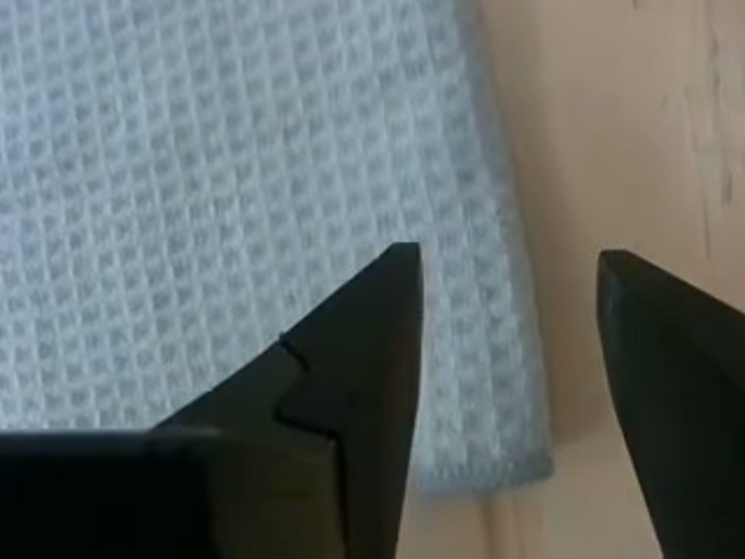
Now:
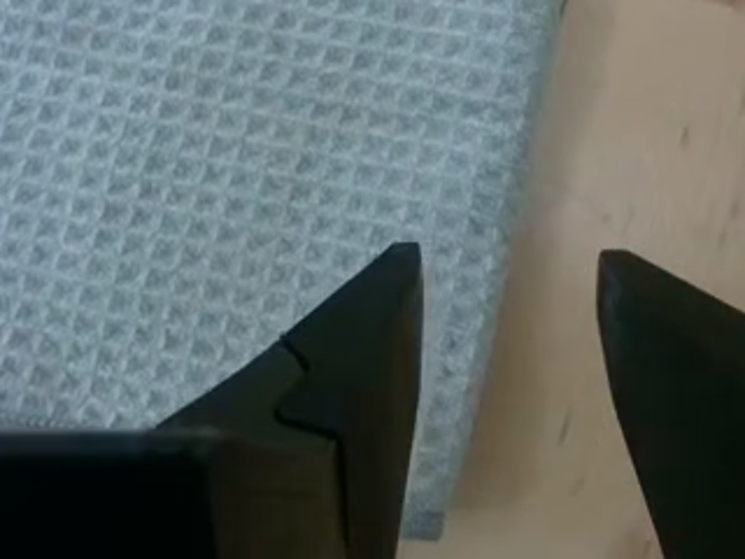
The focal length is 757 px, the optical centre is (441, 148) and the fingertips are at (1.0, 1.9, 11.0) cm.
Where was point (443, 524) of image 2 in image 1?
[551, 459]
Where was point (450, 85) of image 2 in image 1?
[386, 58]
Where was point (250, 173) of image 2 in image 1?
[256, 216]
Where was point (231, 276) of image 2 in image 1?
[278, 312]
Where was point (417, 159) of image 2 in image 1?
[388, 138]
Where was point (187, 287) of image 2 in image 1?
[247, 339]
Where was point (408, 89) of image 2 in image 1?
[354, 80]
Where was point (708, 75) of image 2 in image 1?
out of view
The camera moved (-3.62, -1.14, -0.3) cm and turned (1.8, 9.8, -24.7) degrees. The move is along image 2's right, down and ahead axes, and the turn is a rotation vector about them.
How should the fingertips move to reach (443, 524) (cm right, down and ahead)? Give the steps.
Same point in image 1: (551, 459)
Lens distortion: small
Corrected for the turn = (551, 459) rotated by (-1.8, -9.8, 24.7) degrees = (278, 478)
Disparity in x = 278 - 443 = -165 px
Pixels from centre = 278 - 441 = -163 px
Depth = (focal length * move right - pixels from centre * move ahead) / disparity = (757 * (-3.62) - (-163) * (-0.3)) / (-165) = (-2740.34 - 48.9) / (-165) = -2789.24 / (-165) = 16.9 cm
Right of the camera = (x - centre x) * depth / focal length = (443 - 441) * 16.9 / 757 = 0.0 cm
Down from the camera = (y - centre y) * depth / focal length = (524 - 148) * 16.9 / 757 = 8.4 cm
Offset = (right, down, depth) - fingertips = (0.0, 8.4, 16.9) - (1.0, 1.9, 11.0) = (-1.0, 6.5, 5.9) cm
Between the fingers? no
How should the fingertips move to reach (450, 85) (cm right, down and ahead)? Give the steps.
Same point in image 1: (386, 58)
Lens distortion: small
Corrected for the turn = (386, 58) rotated by (-1.8, -9.8, 24.7) degrees = (296, 37)
Disparity in x = 296 - 450 = -154 px
Pixels from centre = 296 - 441 = -145 px
Depth = (focal length * move right - pixels from centre * move ahead) / disparity = (757 * (-3.62) - (-145) * (-0.3)) / (-154) = (-2740.34 - 43.5) / (-154) = -2783.84 / (-154) = 18.1 cm
Right of the camera = (x - centre x) * depth / focal length = (450 - 441) * 18.1 / 757 = 0.2 cm
Down from the camera = (y - centre y) * depth / focal length = (85 - 148) * 18.1 / 757 = -1.5 cm
Offset = (right, down, depth) - fingertips = (0.2, -1.5, 18.1) - (1.0, 1.9, 11.0) = (-0.8, -3.4, 7.1) cm
Between the fingers? no
